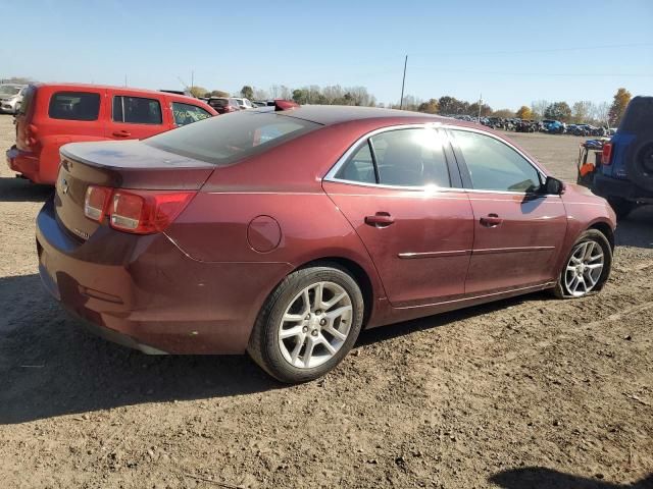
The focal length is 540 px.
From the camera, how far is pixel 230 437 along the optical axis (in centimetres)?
261

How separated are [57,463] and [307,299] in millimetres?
1420

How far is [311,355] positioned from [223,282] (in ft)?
2.54

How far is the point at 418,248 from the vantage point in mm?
3432

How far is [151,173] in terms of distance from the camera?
103 inches

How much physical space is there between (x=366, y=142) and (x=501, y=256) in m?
1.43

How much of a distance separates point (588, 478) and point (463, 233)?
5.48 ft

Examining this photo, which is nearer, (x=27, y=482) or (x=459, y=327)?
(x=27, y=482)

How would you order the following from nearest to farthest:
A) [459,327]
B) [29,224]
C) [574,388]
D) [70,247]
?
[70,247]
[574,388]
[459,327]
[29,224]

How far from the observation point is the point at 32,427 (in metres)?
2.60

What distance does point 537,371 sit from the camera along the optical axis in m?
3.48

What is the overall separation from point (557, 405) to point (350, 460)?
134cm

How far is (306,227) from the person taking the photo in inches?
114

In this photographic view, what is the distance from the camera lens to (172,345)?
274cm

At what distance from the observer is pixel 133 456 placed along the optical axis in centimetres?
243

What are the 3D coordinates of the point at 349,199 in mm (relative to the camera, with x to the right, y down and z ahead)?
(133, -263, 3119)

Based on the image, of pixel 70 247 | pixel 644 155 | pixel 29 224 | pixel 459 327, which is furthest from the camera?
pixel 644 155

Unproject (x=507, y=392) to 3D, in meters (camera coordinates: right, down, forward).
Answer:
(1.07, 0.88, 3.19)

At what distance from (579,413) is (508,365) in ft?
1.93

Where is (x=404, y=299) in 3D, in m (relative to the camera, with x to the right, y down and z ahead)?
(0.51, 0.35, 3.50)

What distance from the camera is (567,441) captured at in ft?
9.00

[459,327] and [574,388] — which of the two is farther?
[459,327]

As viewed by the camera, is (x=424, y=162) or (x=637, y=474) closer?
(x=637, y=474)
